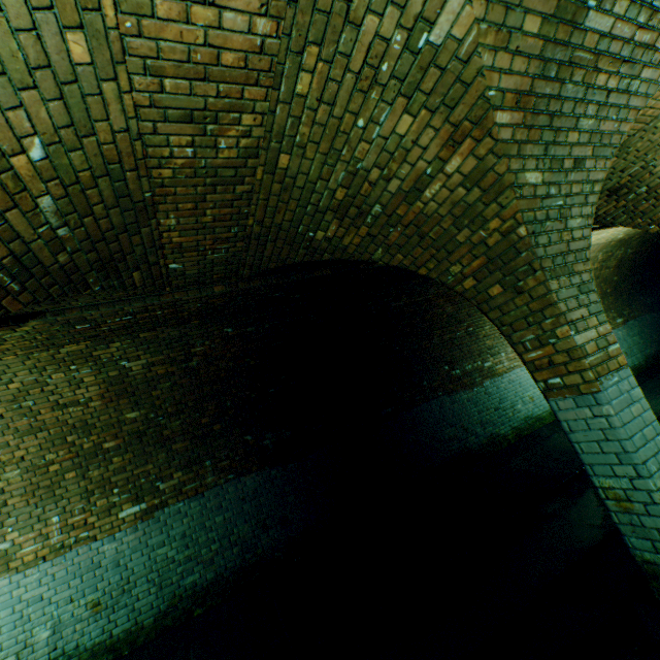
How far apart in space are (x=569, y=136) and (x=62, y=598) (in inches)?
316

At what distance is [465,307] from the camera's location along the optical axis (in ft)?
27.6

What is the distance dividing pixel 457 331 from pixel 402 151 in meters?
6.73

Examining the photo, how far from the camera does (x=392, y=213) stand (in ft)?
9.96

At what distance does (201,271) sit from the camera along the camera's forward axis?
12.7ft

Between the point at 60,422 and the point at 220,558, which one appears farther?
the point at 220,558

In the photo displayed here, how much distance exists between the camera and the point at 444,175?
101 inches

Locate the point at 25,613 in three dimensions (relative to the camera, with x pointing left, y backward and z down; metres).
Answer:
(4.17, -4.51, 3.87)

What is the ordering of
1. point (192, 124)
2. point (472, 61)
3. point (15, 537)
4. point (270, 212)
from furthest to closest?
point (15, 537) > point (270, 212) > point (192, 124) > point (472, 61)

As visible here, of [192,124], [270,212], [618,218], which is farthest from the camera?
[618,218]

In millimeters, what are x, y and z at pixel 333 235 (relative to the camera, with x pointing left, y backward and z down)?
(-38, -3496, -1000)

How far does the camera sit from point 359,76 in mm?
2105

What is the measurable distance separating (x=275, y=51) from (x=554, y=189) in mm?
2260

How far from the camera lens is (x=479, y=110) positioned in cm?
213

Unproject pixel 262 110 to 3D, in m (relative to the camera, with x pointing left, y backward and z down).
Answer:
(0.46, -2.26, -1.50)

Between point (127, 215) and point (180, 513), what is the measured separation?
16.2ft

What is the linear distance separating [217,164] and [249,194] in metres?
0.44

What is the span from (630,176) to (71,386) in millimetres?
8890

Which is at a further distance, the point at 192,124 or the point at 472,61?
the point at 192,124

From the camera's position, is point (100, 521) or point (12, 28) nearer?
point (12, 28)

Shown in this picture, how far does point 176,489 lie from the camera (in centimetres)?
555

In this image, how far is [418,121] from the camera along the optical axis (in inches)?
90.4

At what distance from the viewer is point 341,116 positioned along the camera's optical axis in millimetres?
2344
